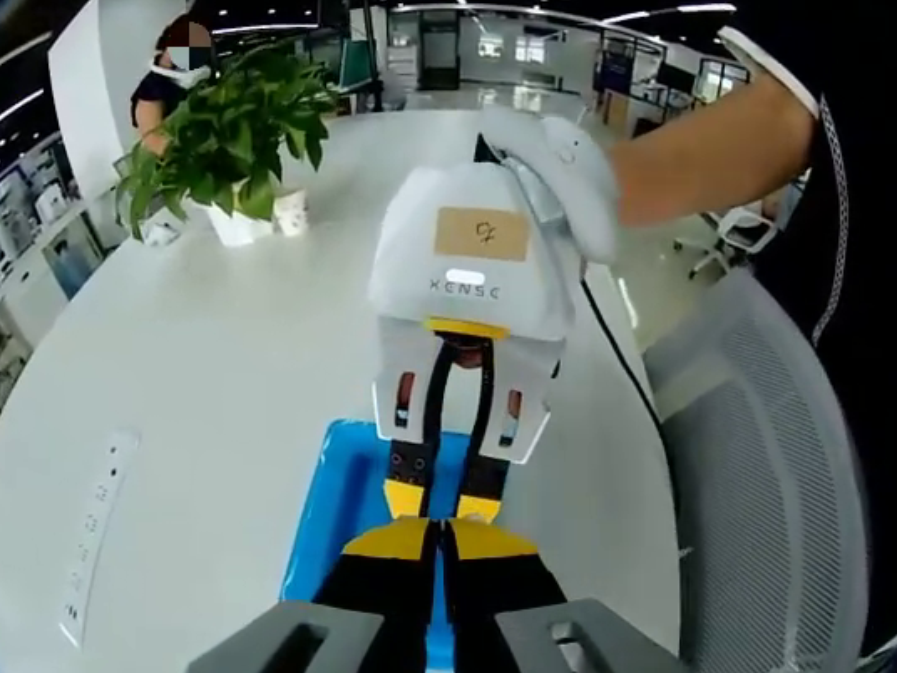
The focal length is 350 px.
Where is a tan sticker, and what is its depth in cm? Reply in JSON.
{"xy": [469, 231], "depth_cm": 9.1}
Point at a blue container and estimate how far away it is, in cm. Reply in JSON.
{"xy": [347, 499], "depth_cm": 26.8}
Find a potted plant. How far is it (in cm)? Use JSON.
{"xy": [268, 99], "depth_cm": 36.9}
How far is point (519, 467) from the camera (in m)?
0.290
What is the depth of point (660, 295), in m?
1.595
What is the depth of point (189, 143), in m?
0.337
